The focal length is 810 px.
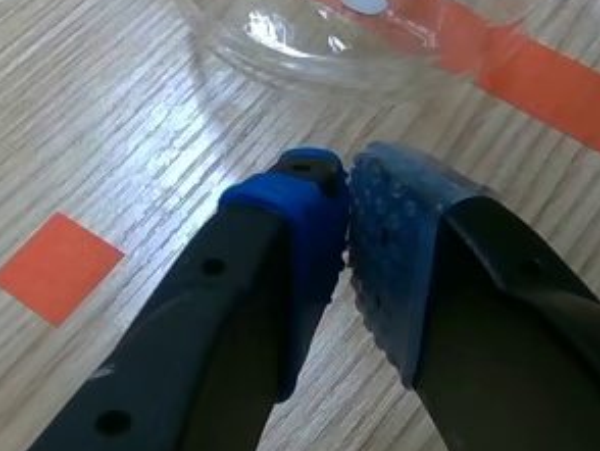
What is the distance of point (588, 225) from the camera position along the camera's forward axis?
0.537ft

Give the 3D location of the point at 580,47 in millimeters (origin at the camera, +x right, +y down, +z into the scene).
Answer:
(66, -42, 186)

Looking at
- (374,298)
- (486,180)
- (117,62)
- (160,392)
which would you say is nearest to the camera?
(160,392)

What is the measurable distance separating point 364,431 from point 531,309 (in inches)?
2.72

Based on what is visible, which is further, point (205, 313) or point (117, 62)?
point (117, 62)

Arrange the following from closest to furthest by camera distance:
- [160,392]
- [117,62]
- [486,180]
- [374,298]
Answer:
[160,392] → [374,298] → [486,180] → [117,62]

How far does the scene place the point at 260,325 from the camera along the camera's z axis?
9.6 cm

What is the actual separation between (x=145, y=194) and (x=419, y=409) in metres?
0.07

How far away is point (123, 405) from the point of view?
0.07 metres

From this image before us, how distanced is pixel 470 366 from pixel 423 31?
0.11 m

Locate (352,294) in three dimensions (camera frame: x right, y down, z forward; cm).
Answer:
(1.0, 1.3, 16.0)

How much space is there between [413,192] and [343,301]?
0.06 metres

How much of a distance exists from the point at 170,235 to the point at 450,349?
80mm

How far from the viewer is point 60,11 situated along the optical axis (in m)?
0.20

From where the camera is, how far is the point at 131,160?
0.18m

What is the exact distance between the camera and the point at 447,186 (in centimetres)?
10.9

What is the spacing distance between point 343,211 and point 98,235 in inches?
2.72

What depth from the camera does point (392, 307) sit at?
0.12 m

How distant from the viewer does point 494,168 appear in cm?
17.2

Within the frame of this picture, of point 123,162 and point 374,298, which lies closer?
point 374,298

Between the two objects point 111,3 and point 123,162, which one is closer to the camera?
point 123,162

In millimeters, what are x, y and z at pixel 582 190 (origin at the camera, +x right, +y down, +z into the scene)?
(59, -7, 168)

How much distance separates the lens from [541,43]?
7.40 inches
